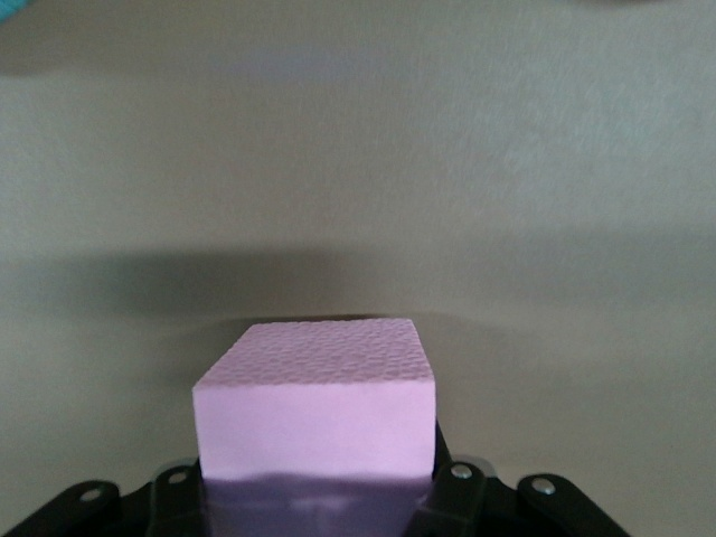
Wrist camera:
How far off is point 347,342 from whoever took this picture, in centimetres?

Approximately 13.9 centimetres.

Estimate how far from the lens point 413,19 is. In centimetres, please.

It's 16.8 centimetres away.

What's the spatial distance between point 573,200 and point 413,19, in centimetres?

Around 9.6 centimetres, point to point.

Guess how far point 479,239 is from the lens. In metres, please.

About 0.179 metres.

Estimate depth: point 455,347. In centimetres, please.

18.7 centimetres.

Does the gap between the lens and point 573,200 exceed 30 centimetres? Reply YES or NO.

NO

